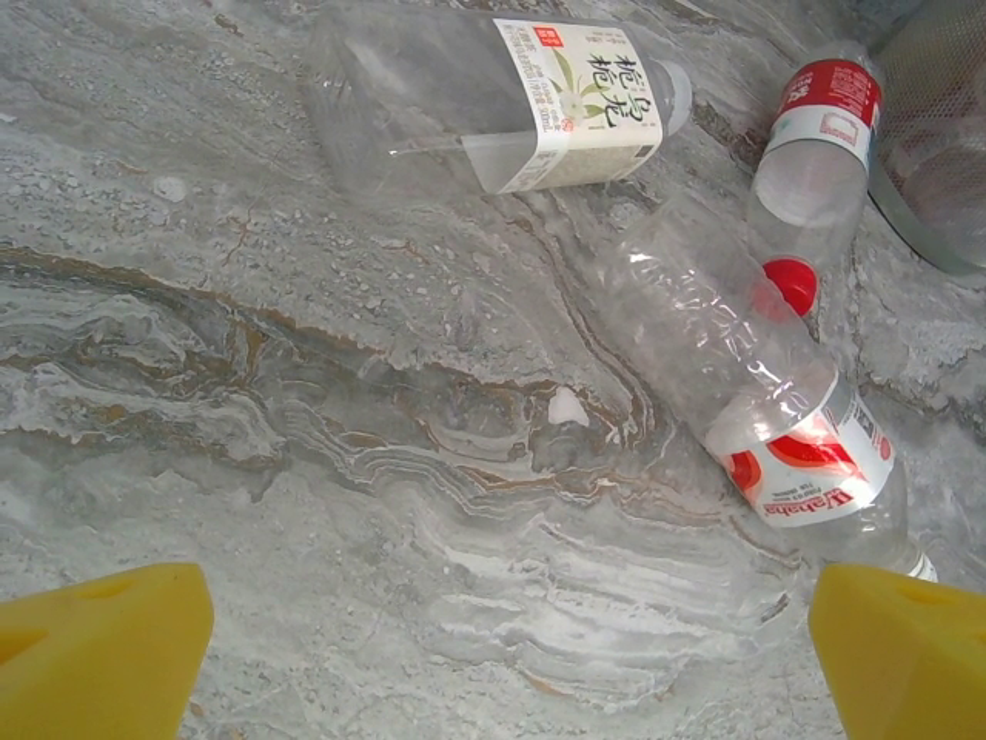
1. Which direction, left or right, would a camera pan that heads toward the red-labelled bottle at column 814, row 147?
right
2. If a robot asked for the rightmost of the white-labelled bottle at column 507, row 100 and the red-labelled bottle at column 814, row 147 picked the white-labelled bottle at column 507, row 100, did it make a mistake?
yes
